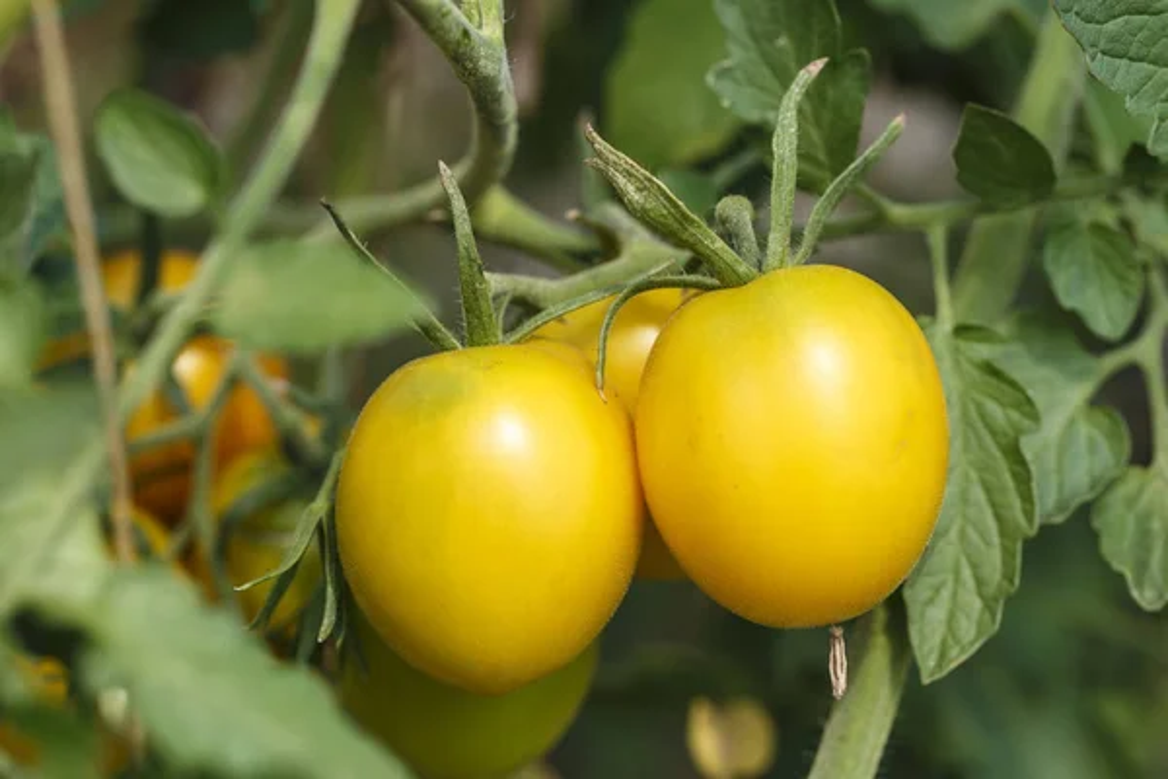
What is the longest dimension of the green leaf @ (972, 511)?
about 6.4 cm
Give me the depth of the ripe yellow tomato @ (793, 445).
about 36.8 cm
To grasp the orange tomato @ (489, 513), what opening width is needed?
about 5.1 cm
The green calyx @ (736, 207) width?
about 4.7 cm
Jaw opening for the ripe yellow tomato @ (793, 445)?
about 5.0 cm
